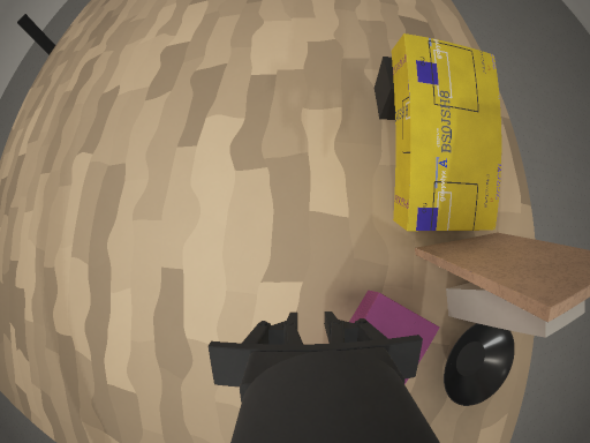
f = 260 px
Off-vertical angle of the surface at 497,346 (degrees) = 52
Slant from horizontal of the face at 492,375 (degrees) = 39
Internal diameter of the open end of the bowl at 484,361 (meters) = 0.10
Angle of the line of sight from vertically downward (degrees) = 13
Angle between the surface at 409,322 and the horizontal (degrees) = 0
